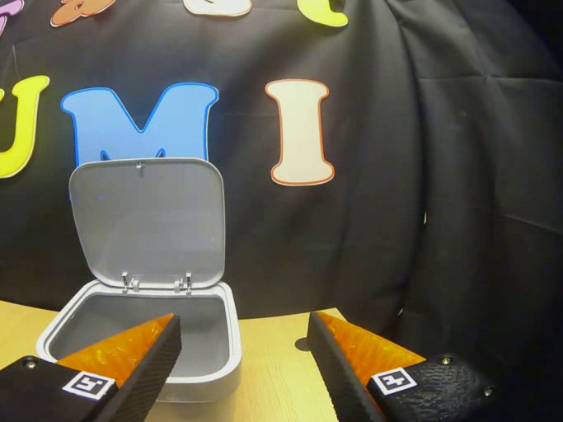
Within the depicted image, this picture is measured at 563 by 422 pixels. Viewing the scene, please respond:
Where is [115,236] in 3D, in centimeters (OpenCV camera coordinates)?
(-21.0, 3.9, 28.8)

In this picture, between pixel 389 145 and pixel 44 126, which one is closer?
pixel 44 126

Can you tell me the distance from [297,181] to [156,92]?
0.399m

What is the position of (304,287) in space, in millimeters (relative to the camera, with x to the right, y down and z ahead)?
(66, 232, 682)

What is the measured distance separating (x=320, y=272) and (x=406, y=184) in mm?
377

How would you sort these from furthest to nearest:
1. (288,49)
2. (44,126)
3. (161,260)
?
(288,49), (44,126), (161,260)

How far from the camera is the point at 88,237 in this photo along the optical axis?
0.896 feet

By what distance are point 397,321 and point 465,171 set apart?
0.572 m

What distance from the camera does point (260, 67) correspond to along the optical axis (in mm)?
537

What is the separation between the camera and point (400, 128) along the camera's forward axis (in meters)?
0.673

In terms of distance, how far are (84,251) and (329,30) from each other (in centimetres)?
82.7

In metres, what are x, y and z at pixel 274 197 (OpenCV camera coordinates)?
(-0.015, -0.036, 0.608)

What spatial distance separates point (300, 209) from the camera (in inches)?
25.04

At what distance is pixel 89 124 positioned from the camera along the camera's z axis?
0.422 metres

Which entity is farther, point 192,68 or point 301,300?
point 301,300

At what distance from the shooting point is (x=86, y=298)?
279 mm

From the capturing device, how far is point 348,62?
610 mm

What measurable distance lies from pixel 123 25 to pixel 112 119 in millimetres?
299

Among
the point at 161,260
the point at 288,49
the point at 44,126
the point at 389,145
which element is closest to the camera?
the point at 161,260

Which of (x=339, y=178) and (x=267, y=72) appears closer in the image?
(x=267, y=72)

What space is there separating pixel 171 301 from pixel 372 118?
0.676m

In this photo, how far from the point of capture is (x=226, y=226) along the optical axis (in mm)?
583

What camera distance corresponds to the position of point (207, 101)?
50.8 cm
